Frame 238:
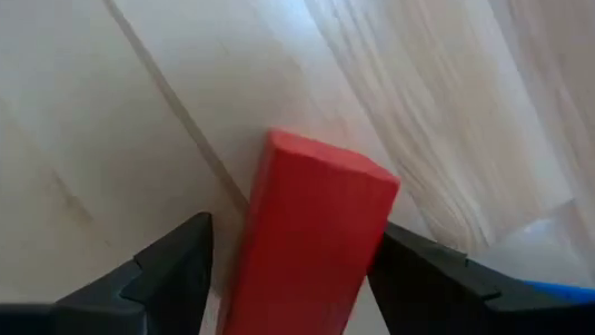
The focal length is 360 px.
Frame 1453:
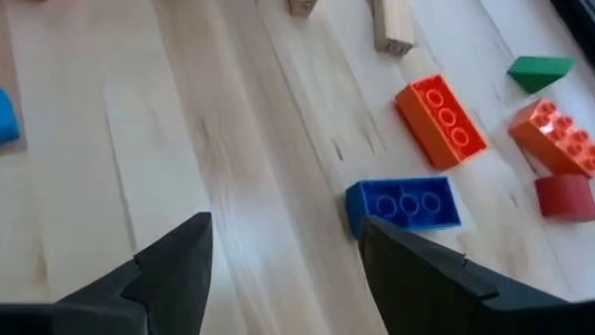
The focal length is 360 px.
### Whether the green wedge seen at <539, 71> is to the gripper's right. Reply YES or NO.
YES

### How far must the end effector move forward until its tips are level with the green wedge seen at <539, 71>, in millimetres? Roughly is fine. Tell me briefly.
Estimated 212 millimetres.

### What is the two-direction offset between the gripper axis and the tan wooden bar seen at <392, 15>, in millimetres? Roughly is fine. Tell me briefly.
Shift 95 millimetres to the right and 69 millimetres up.

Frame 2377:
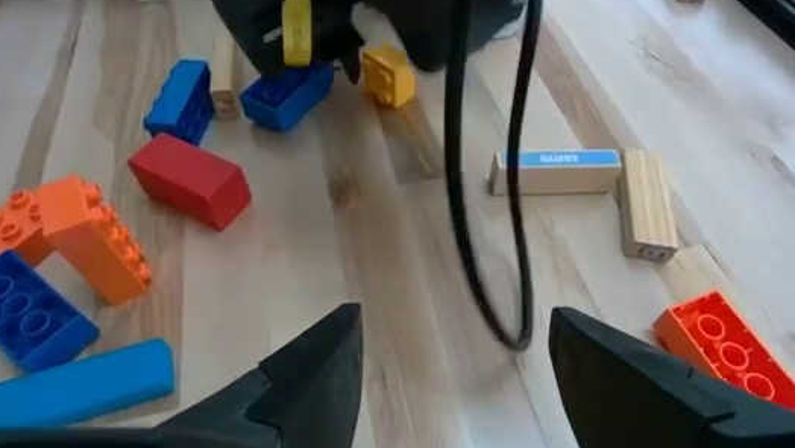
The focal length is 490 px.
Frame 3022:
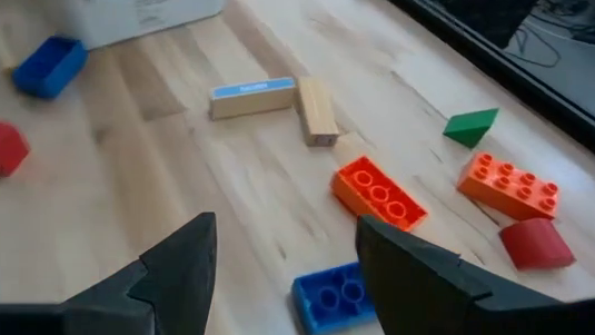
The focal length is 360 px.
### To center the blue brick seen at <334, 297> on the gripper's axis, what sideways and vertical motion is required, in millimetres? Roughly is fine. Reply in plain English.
35 millimetres to the right and 91 millimetres down to line up with the blue brick seen at <334, 297>.

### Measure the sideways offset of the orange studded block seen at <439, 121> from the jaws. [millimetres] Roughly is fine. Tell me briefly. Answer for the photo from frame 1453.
Approximately 115 millimetres to the right.

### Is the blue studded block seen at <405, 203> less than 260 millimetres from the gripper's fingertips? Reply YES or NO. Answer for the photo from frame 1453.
YES

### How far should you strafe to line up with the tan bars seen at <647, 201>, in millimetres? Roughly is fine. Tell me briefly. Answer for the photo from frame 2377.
About 126 millimetres to the right.

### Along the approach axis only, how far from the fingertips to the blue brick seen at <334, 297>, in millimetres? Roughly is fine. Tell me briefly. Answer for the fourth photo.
Something like 75 millimetres.

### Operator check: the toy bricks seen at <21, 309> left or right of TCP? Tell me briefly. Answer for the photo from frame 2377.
Left, judging by the image.

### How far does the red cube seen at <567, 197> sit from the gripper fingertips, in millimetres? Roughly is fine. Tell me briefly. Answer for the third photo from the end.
It's 260 millimetres.

